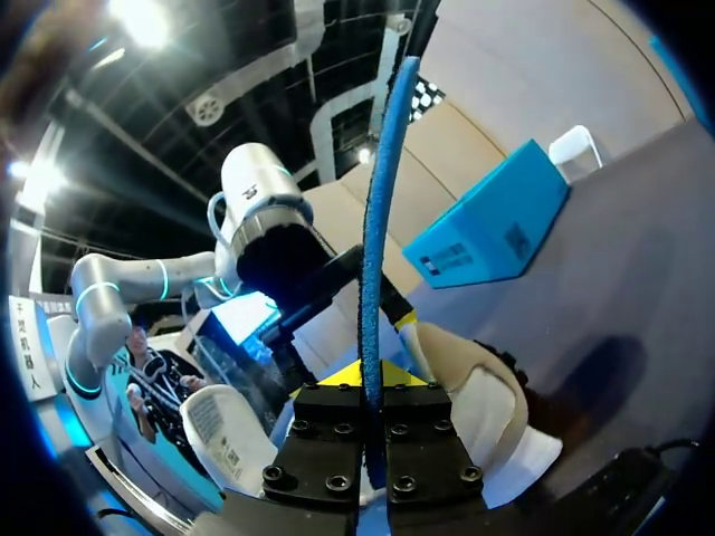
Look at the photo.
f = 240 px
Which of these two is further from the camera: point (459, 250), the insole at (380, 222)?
point (459, 250)
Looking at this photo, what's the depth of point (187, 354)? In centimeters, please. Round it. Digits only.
196
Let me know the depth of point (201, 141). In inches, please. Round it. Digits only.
110
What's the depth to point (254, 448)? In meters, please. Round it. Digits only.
0.11
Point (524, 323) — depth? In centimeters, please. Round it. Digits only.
22
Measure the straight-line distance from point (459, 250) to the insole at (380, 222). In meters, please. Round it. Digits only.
0.36
